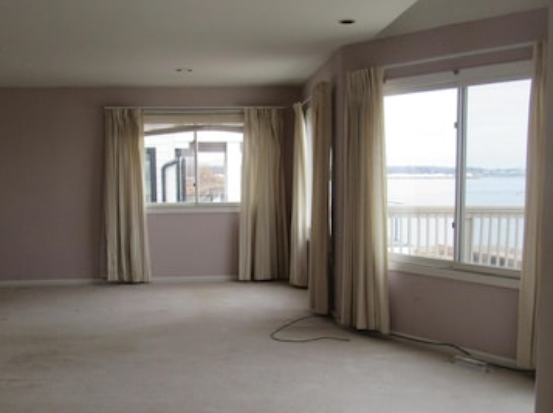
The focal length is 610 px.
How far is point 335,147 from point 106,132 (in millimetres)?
3224

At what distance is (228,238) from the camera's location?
795 cm

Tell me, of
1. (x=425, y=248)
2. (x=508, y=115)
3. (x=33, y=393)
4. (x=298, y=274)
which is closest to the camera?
(x=33, y=393)

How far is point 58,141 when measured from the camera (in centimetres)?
762

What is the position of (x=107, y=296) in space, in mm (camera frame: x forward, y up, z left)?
(6878, -1020, 1912)

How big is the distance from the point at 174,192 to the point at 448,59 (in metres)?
4.33

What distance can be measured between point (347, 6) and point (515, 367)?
2704 millimetres

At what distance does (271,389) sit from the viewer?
3.80 metres

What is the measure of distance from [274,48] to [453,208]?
206 centimetres

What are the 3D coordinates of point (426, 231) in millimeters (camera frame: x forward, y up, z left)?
(5363, -221, -1306)

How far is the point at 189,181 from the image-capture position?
802 cm

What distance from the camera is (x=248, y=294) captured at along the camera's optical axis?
6925mm

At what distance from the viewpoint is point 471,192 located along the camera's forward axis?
4747 millimetres

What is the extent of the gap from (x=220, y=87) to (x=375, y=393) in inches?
199

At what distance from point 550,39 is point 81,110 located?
650 centimetres

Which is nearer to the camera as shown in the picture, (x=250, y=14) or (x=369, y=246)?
(x=250, y=14)

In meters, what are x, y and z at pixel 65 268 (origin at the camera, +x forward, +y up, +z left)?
(7.67, -0.78, 2.65)

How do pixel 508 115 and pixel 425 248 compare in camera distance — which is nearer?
pixel 508 115

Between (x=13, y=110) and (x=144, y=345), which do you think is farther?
(x=13, y=110)

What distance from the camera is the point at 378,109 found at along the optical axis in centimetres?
507

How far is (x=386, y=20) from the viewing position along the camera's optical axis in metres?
4.53

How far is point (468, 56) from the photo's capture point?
179 inches

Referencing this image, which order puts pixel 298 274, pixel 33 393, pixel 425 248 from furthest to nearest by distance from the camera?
pixel 298 274 → pixel 425 248 → pixel 33 393
